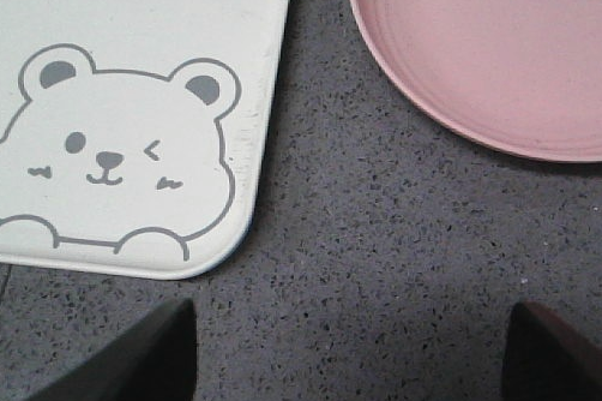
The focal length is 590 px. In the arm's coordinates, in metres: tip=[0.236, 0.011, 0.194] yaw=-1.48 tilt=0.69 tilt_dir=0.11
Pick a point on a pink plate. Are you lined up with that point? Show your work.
Pink plate: at (557, 43)
Spot straight below the gripper: (352, 369)
Gap right in the picture ~ 0.101 m
Gap up in the picture ~ 0.161 m
Picture right, in the arm's axes = (cos(yaw), sin(yaw)) = (cos(-1.48), sin(-1.48)) = (0.091, -0.996)
Picture up, in the arm's axes = (-sin(yaw), cos(yaw)) = (0.996, 0.091)
Move = gap right * picture right + gap up * picture up = 0.101 * (0.091, -0.996) + 0.161 * (0.996, 0.091) = (0.170, -0.086) m
Goal = tip + move = (0.236, 0.011) + (0.170, -0.086) = (0.406, -0.075) m
Length of the move = sqrt(0.170**2 + (-0.086)**2) = 0.191 m
Lined up (within 0.02 m)? 0.191 >= 0.02, so no
